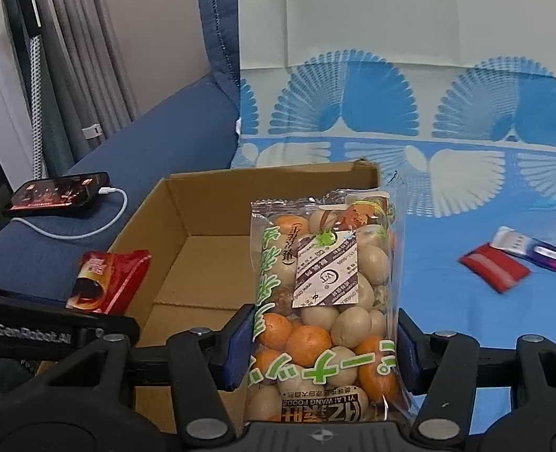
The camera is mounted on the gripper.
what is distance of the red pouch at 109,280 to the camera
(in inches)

9.1 in

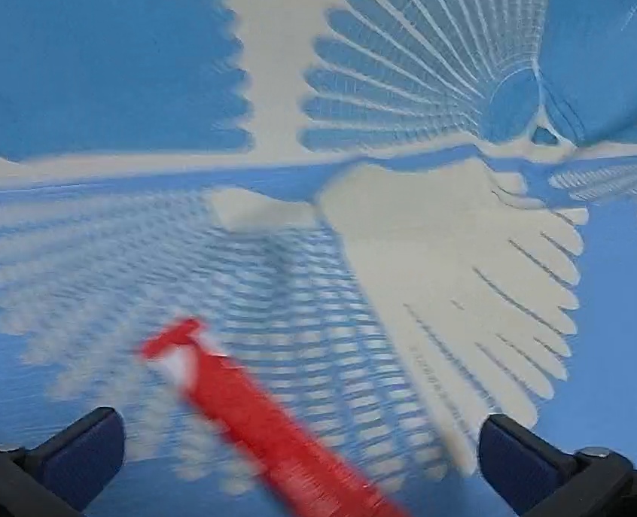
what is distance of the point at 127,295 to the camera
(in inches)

7.8 in

